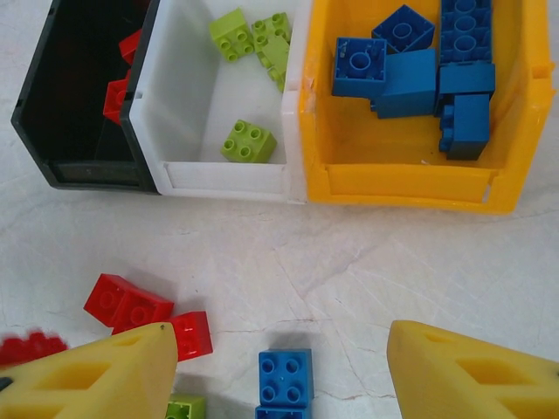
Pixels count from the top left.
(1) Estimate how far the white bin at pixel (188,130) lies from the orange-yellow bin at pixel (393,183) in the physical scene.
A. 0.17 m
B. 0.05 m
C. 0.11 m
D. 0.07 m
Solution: A
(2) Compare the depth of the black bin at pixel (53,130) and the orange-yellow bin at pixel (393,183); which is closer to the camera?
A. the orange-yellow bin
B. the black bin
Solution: A
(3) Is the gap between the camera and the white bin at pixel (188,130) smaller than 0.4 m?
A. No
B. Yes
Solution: B
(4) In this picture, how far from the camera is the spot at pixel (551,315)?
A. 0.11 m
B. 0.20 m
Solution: B
